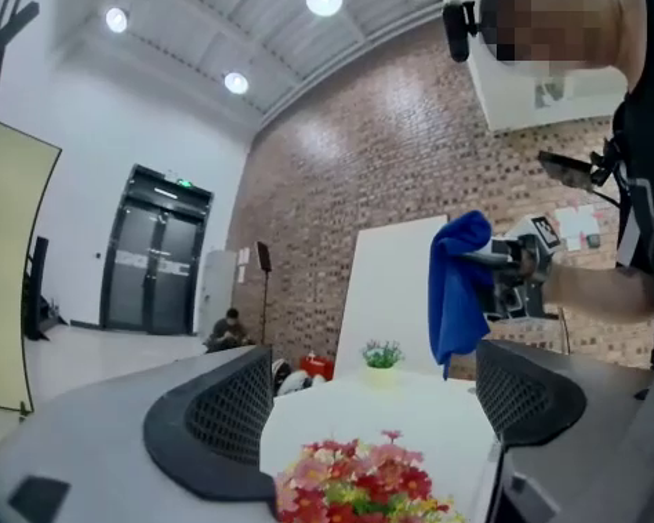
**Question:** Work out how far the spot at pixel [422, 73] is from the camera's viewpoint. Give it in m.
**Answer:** 1.82 metres

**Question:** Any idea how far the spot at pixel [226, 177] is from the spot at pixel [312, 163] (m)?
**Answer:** 3.08 metres

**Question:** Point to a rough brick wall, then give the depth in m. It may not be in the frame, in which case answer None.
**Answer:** [385, 170], 1.97 metres

